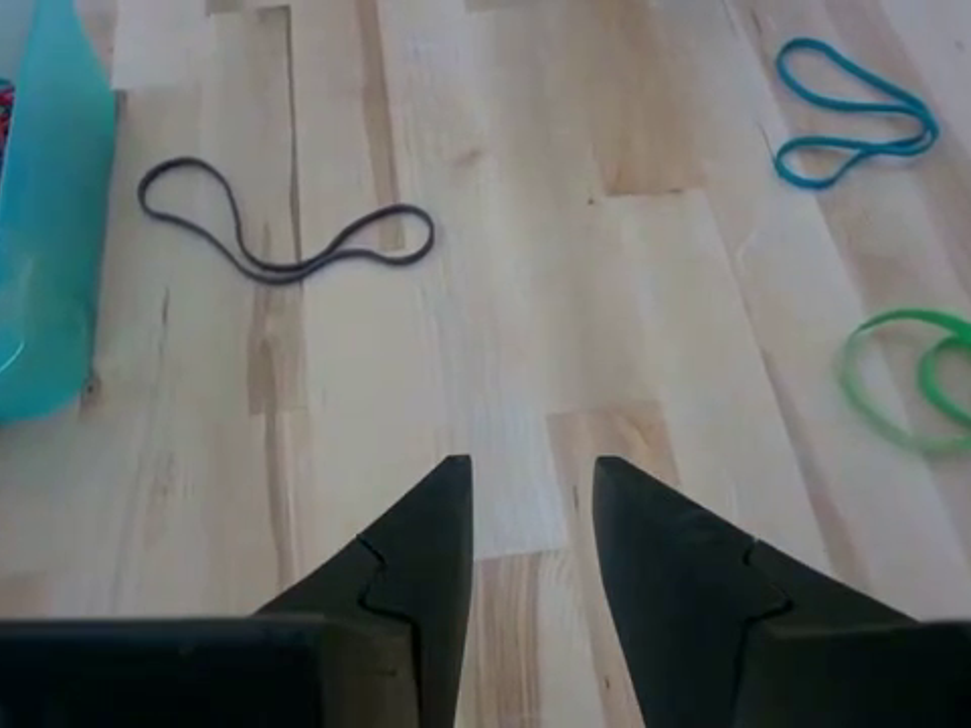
Operator: Horizontal alignment with the translucent mint-green bin seen at (9, 373) requires moving which way, left or right? Answer in a sentence.
Robot: Measured against the claw, the translucent mint-green bin seen at (9, 373) lies left.
Operator: the depth at the translucent mint-green bin seen at (9, 373), in cm? Answer in a sentence.
Robot: The distance between the camera and the translucent mint-green bin seen at (9, 373) comes out to 20.8 cm.
